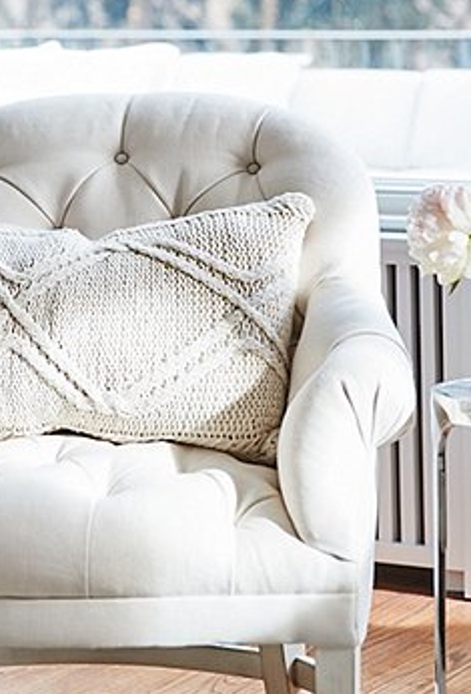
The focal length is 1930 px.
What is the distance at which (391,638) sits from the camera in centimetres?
339

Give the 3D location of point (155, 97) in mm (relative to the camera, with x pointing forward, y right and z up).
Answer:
(2921, -121, 378)

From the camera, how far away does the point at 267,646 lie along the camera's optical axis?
2.58 metres

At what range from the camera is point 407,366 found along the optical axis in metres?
2.43

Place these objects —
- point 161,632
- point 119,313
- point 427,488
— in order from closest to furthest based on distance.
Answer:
point 161,632 → point 119,313 → point 427,488

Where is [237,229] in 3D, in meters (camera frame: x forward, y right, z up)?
(2.64, 0.00, 0.16)

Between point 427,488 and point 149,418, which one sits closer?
point 149,418

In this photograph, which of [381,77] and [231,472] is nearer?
[231,472]

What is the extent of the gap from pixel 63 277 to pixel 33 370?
0.45ft

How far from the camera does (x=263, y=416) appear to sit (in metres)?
2.54

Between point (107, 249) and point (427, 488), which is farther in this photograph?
point (427, 488)

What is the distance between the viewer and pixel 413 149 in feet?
12.9

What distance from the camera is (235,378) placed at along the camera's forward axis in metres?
2.54

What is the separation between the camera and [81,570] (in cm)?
218

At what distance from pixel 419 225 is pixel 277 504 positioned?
1.24 feet

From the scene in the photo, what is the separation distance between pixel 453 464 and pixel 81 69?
128 cm

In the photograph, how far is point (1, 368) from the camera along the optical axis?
2.56m

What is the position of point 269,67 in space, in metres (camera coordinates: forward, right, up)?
(4.07, 0.07, 0.59)

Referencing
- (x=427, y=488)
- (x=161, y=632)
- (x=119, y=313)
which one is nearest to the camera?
(x=161, y=632)

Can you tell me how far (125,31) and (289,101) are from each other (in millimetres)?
431

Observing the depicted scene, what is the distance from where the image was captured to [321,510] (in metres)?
2.24

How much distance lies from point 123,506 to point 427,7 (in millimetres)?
1980

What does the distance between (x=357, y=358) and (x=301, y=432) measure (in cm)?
13
